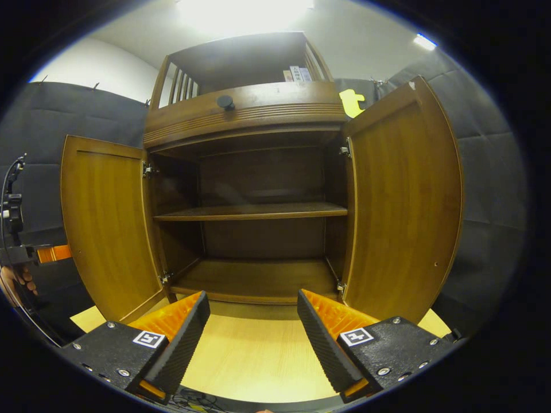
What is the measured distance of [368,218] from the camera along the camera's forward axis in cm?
34.2

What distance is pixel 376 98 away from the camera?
105.9 centimetres

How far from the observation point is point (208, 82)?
0.772 meters

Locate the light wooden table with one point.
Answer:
(251,355)

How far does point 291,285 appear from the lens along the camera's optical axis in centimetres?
55.0

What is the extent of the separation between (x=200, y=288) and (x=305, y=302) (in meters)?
0.509

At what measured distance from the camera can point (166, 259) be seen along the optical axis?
0.491 metres

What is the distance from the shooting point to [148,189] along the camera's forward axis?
0.442 m

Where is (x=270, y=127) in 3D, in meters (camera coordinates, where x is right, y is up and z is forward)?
(-0.007, 0.221, 0.413)

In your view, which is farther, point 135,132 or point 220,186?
point 135,132

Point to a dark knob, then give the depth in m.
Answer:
[226,102], 0.369 m

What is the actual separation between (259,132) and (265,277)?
0.534 m

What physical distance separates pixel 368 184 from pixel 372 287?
23.1 centimetres

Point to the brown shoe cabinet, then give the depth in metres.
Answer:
(245, 115), 0.405 metres

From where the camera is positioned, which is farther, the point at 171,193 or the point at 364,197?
the point at 171,193

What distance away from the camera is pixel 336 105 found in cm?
38.5

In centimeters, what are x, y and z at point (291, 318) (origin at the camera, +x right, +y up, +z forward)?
(6.4, -39.4, 47.7)

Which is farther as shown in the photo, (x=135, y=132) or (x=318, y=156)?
(x=135, y=132)

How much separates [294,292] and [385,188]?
0.422 m

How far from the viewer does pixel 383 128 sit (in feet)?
0.798
